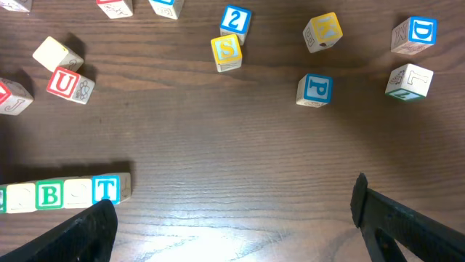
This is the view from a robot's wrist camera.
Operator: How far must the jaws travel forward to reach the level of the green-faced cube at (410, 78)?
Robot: About 19.0 cm.
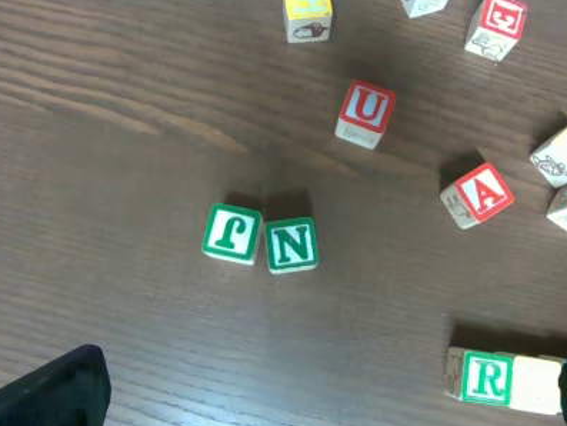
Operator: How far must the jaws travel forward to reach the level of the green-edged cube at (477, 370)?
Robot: About 13.0 cm.
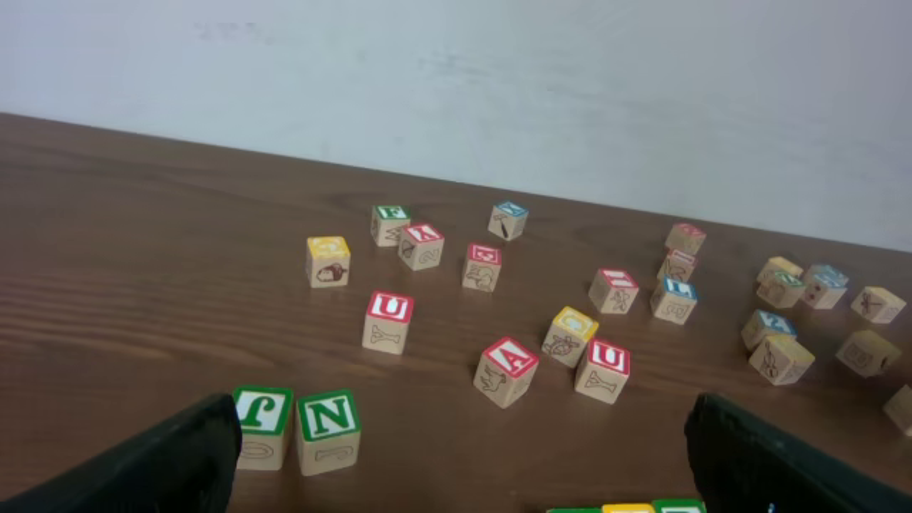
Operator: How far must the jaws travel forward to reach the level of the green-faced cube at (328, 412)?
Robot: About 11.4 cm.
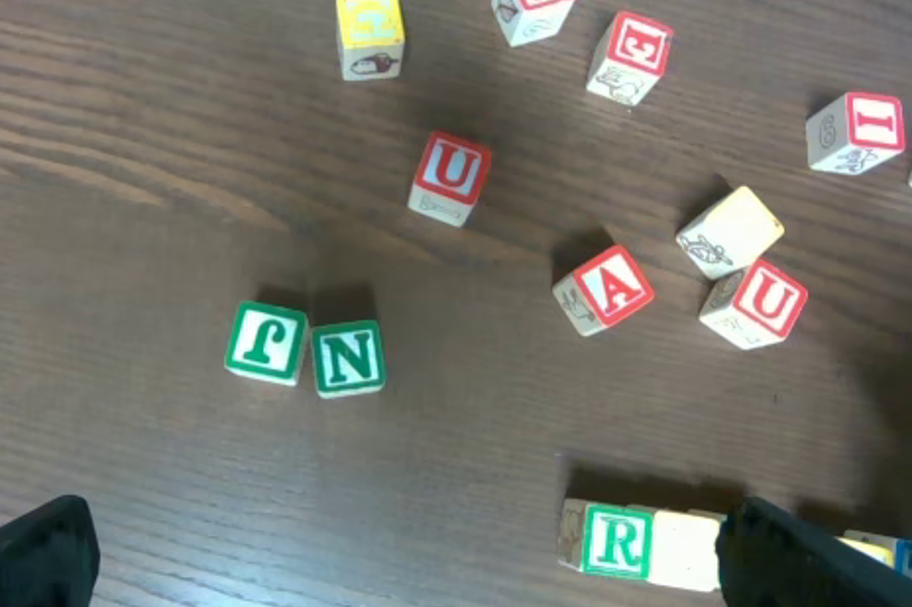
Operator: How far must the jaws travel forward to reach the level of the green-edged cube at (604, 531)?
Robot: About 13.0 cm.
